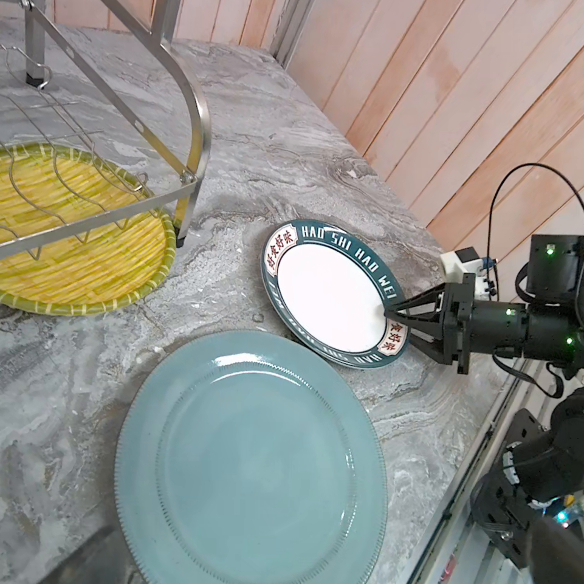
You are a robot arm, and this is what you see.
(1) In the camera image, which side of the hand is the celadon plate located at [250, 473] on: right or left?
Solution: Left
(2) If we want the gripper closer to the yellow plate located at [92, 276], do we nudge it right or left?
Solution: Left
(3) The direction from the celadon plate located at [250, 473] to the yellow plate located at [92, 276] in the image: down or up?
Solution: Up
